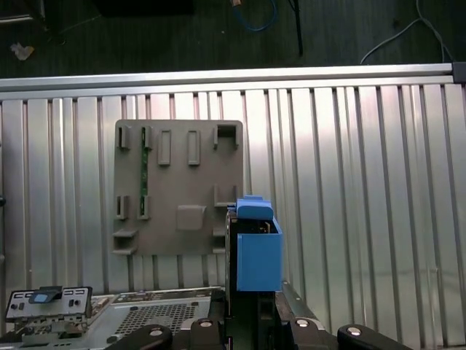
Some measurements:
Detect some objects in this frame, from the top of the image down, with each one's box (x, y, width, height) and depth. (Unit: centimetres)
- blue cable: [233, 0, 44, 32]; 135.1 cm
- crumpled paper scrap: [10, 42, 24, 19]; 127.2 cm
- gray plastic tray: [113, 120, 130, 134]; 46.1 cm

